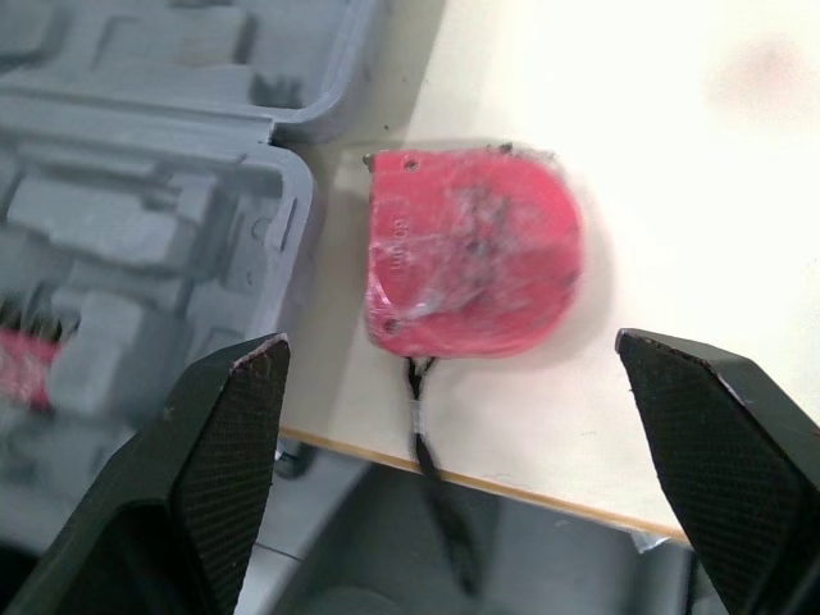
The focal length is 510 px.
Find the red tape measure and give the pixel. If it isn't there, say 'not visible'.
(473, 250)

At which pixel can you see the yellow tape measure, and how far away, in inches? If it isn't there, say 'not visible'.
not visible

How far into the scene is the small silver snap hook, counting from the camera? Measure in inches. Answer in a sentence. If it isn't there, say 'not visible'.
not visible

